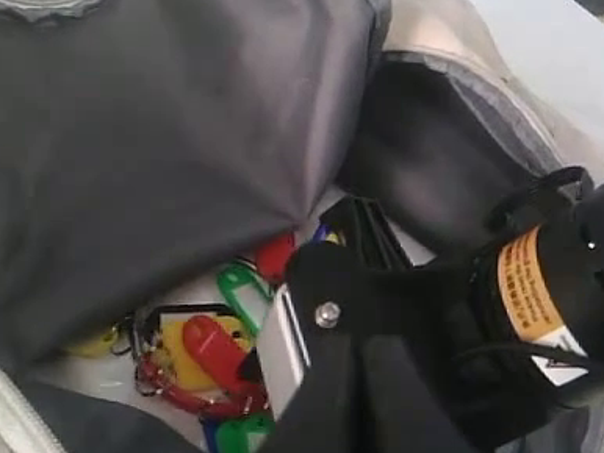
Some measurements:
Could you estimate how far the surface at (138,339) is from the camera? Use millimetres. Roughly is fine. Format: JSON
Answer: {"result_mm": 354}
Work out how far the surface at (258,213) is from the camera's viewpoint. Use millimetres. Roughly is fine. Format: JSON
Answer: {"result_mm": 395}
Guess how far the surface at (230,292) is from the lens. Use millimetres. Roughly is fine. Format: JSON
Answer: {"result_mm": 378}
How far would I have to move to get from the surface at (75,108) to the surface at (138,339) in a straight line? Use millimetres. Roughly is fine. Format: JSON
Answer: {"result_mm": 120}
